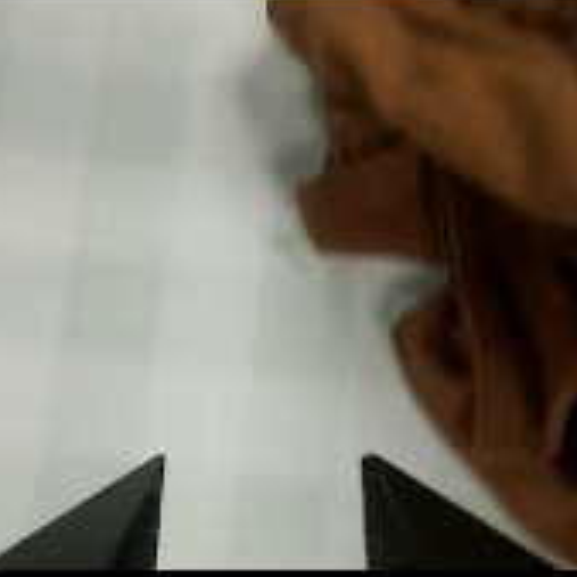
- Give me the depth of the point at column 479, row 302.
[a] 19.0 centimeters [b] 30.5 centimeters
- [b] 30.5 centimeters
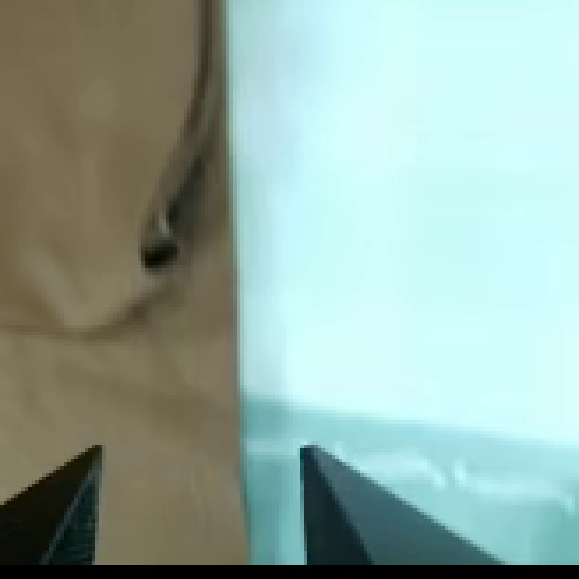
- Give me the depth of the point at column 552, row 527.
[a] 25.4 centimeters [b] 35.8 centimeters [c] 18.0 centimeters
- [a] 25.4 centimeters
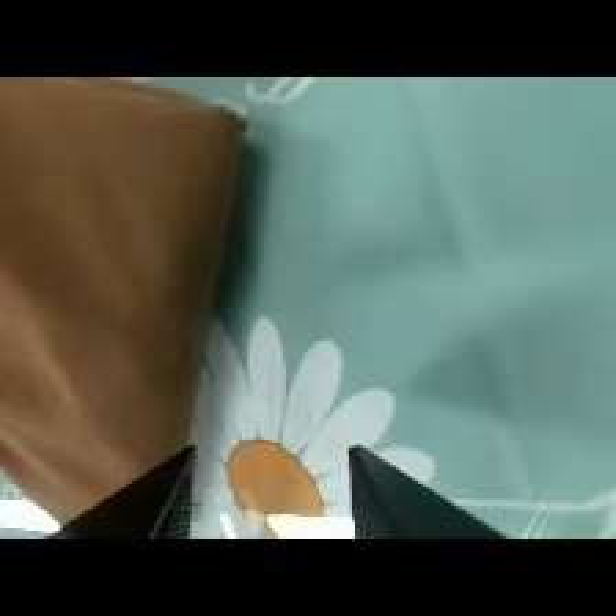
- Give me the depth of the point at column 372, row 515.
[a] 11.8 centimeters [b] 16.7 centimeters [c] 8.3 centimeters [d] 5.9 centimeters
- [b] 16.7 centimeters
